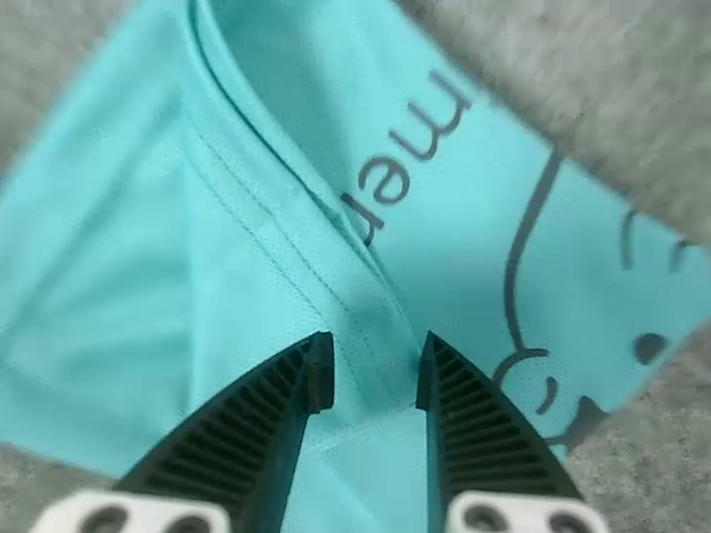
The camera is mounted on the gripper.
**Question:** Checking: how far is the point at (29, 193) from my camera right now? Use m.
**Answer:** About 0.143 meters.

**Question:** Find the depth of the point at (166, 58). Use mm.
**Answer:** About 131 millimeters.

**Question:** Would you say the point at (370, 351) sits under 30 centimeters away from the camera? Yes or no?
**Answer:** Yes.

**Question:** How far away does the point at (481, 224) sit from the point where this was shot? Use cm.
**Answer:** About 13.9 centimeters.

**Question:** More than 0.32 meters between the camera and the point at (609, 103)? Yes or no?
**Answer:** No.

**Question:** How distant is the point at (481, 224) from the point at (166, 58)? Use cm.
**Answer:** About 9.5 centimeters.

